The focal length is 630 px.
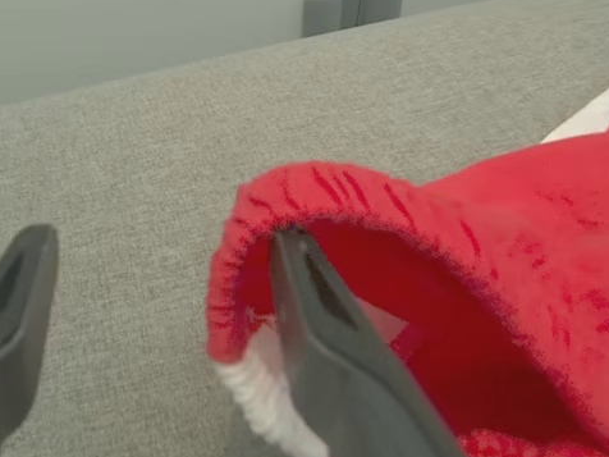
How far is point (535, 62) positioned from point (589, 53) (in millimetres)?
28

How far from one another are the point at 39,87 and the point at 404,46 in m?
0.396

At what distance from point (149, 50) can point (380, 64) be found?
347 mm

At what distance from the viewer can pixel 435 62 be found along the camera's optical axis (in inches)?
13.08

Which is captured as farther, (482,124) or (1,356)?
(482,124)

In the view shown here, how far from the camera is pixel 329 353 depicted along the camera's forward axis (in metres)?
0.085

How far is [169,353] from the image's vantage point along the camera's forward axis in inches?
7.88

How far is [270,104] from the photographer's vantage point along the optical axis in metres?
0.304

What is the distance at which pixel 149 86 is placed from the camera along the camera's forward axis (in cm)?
32.5

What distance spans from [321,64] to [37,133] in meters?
0.150

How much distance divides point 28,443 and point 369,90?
218 millimetres

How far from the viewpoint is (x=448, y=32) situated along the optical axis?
35.9 centimetres

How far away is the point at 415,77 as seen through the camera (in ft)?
1.051

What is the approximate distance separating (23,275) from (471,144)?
0.227 metres

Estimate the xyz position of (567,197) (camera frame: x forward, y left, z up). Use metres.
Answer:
(0.223, -0.081, 0.010)

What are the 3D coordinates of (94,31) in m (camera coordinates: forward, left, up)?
(0.568, 0.197, 0.190)

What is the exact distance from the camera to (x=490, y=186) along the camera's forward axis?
222 mm

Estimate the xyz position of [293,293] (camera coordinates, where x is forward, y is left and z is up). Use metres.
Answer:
(0.093, 0.002, -0.009)

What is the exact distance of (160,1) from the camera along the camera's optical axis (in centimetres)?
57.6
